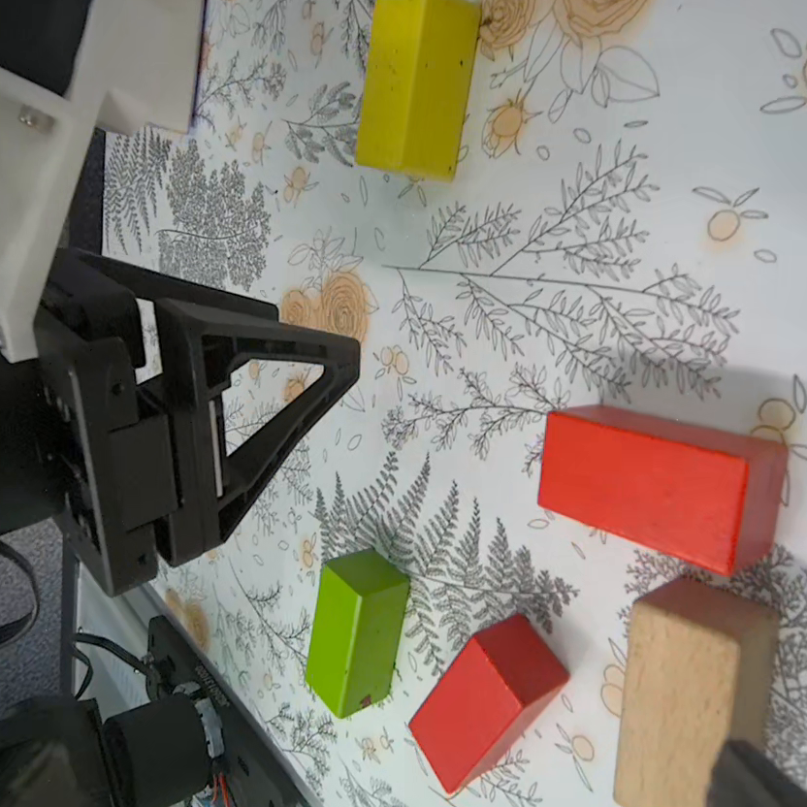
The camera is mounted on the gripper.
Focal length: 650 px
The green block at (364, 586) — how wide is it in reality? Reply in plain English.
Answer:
The green block at (364, 586) is approximately 0.040 metres in width.
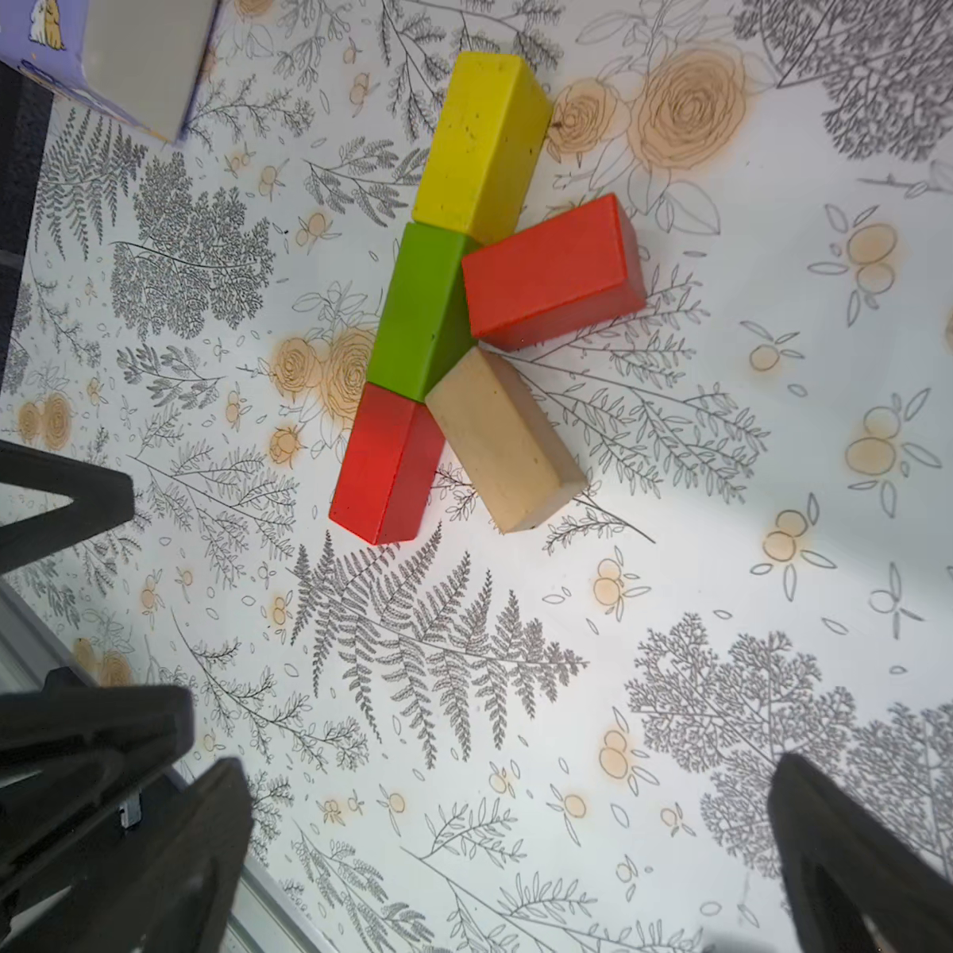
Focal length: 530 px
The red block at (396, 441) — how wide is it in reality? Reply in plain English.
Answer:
The red block at (396, 441) is approximately 0.038 metres in width.
